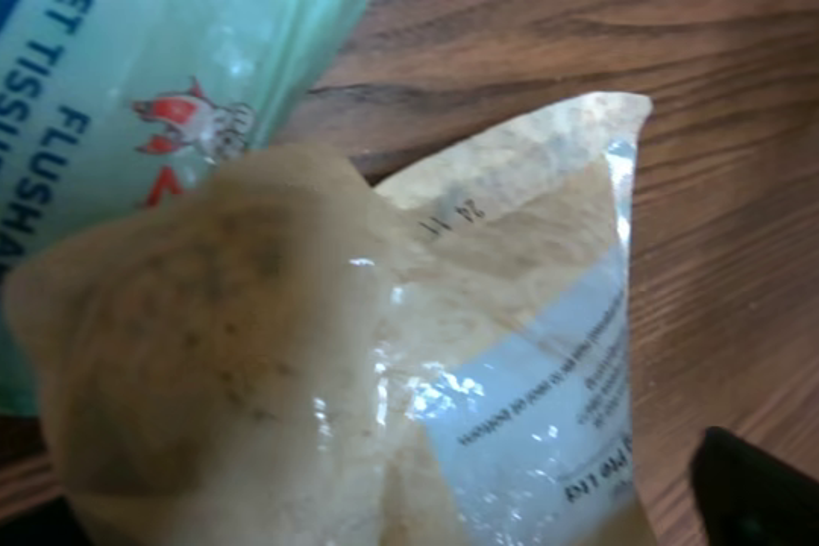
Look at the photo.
Reaching the packet seen at (134, 90) means the fingers travel 4.5 centimeters to the left, 6.5 centimeters up and 0.2 centimeters forward.
